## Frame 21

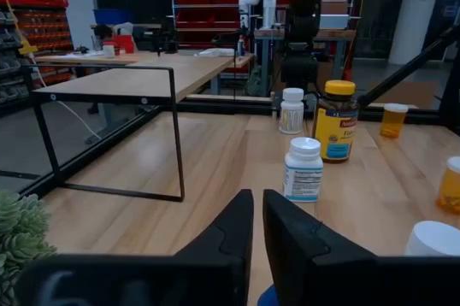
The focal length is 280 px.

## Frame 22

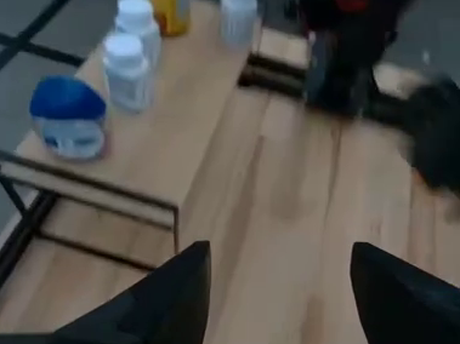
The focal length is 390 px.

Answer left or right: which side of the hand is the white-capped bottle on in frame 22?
left
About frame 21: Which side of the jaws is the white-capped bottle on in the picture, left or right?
right
